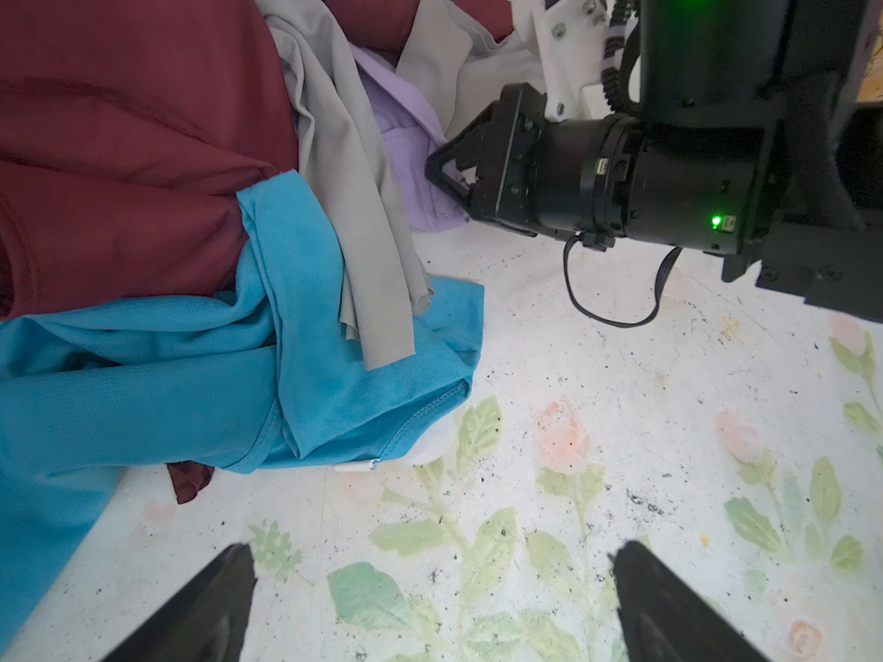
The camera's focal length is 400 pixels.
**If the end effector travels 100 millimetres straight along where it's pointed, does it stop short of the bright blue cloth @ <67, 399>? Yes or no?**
No.

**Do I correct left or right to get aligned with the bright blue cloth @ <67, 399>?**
left

